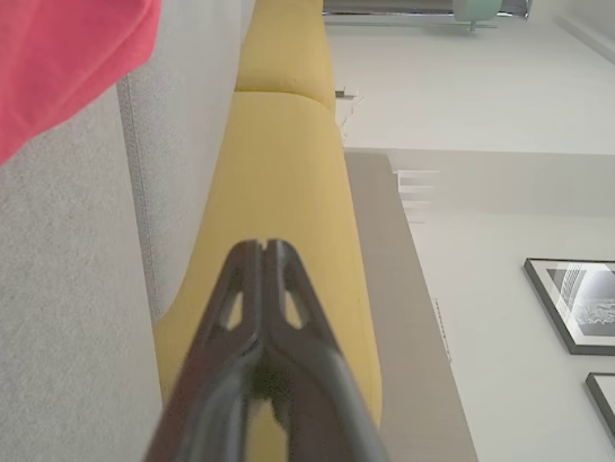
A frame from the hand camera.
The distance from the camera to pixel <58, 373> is 281 millimeters.
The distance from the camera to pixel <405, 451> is 1087 millimeters.
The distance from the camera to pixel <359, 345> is 908 millimeters.
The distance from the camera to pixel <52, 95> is 154 millimeters.
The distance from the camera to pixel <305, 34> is 2151 millimeters.
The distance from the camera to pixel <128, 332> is 412 millimeters.
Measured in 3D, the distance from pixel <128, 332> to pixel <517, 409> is 1361 millimeters.
